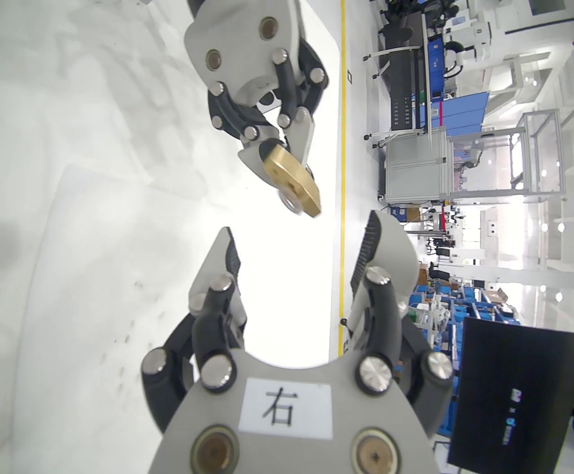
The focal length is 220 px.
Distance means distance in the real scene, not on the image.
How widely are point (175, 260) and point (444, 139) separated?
3.19 metres

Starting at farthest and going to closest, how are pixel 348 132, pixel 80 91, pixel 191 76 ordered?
1. pixel 348 132
2. pixel 191 76
3. pixel 80 91

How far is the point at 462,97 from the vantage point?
482.6 centimetres

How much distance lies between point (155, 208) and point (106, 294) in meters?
0.09

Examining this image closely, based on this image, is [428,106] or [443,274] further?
[443,274]

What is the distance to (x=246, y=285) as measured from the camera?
30.0 centimetres

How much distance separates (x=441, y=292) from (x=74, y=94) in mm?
6072

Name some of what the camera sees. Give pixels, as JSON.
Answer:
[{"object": "lock", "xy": [289, 175]}]

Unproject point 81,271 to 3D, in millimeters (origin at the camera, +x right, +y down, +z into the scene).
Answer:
(-177, 40, 166)

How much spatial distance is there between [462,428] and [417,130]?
288.4cm

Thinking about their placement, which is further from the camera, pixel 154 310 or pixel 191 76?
pixel 191 76

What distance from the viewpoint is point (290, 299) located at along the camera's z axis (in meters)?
0.37

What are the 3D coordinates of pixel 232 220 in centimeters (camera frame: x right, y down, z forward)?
(-7.6, -0.6, 28.3)

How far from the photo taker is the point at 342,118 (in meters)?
2.05

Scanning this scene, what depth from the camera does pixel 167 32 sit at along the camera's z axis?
216mm

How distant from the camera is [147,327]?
203 mm

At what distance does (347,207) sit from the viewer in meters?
2.19

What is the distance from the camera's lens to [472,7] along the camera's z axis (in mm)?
2471
